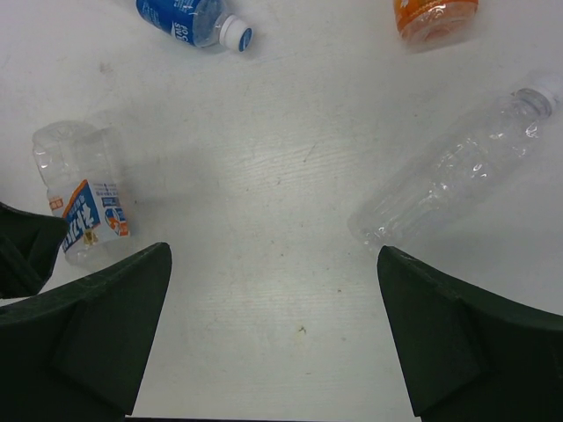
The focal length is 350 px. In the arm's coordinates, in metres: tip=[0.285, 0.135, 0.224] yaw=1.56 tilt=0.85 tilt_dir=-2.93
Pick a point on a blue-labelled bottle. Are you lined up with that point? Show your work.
Blue-labelled bottle: at (189, 18)
Spot straight below the gripper: (327, 219)
Error right in the picture ≈ -0.128 m
Error up in the picture ≈ 0.196 m
Picture right, in the arm's axes = (cos(yaw), sin(yaw)) = (cos(1.56), sin(1.56)) = (0.011, 1.000)
Picture up, in the arm's axes = (-sin(yaw), cos(yaw)) = (-1.000, 0.011)
Move = error right · picture right + error up · picture up = -0.128 · (0.011, 1.000) + 0.196 · (-1.000, 0.011) = (-0.197, -0.126) m
Target = tip + move = (0.285, 0.135) + (-0.197, -0.126) = (0.088, 0.009) m
Distance to move = √((-0.197)² + (-0.126)²) = 0.234 m
Lined up (within 0.02 m)? 0.234 ≥ 0.02, so no
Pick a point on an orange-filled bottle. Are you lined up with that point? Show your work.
Orange-filled bottle: at (436, 18)
Spot straight below the gripper: (327, 219)
Error right in the picture ≈ 0.095 m
Error up in the picture ≈ 0.173 m
Picture right, in the arm's axes = (cos(yaw), sin(yaw)) = (cos(1.56), sin(1.56)) = (0.011, 1.000)
Picture up, in the arm's axes = (-sin(yaw), cos(yaw)) = (-1.000, 0.011)
Move = error right · picture right + error up · picture up = 0.095 · (0.011, 1.000) + 0.173 · (-1.000, 0.011) = (-0.172, 0.097) m
Target = tip + move = (0.285, 0.135) + (-0.172, 0.097) = (0.113, 0.232) m
Distance to move = √((-0.172)² + 0.097²) = 0.197 m
Lined up (within 0.02 m)? 0.197 ≥ 0.02, so no
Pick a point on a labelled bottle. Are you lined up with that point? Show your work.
Labelled bottle: at (83, 207)
Spot straight below the gripper: (327, 219)
Error right in the picture ≈ -0.250 m
Error up in the picture ≈ 0.013 m
Picture right, in the arm's axes = (cos(yaw), sin(yaw)) = (cos(1.56), sin(1.56)) = (0.011, 1.000)
Picture up, in the arm's axes = (-sin(yaw), cos(yaw)) = (-1.000, 0.011)
Move = error right · picture right + error up · picture up = -0.250 · (0.011, 1.000) + 0.013 · (-1.000, 0.011) = (-0.016, -0.250) m
Target = tip + move = (0.285, 0.135) + (-0.016, -0.250) = (0.269, -0.115) m
Distance to move = √((-0.016)² + (-0.250)²) = 0.251 m
Lined up (within 0.02 m)? 0.251 ≥ 0.02, so no
